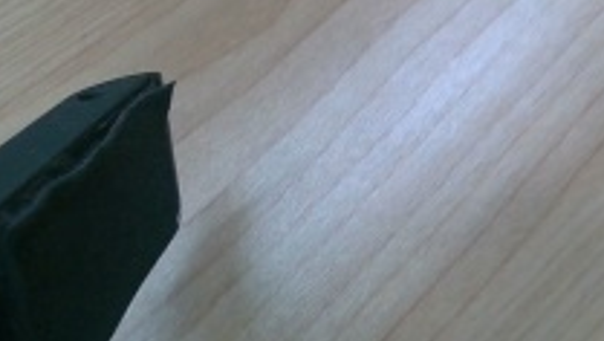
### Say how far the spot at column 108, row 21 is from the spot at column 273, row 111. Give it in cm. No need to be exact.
4 cm.

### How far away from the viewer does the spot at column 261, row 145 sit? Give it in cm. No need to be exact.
12 cm.

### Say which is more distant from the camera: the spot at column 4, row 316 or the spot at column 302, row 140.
The spot at column 302, row 140.

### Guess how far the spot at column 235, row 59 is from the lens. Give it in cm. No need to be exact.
13 cm.

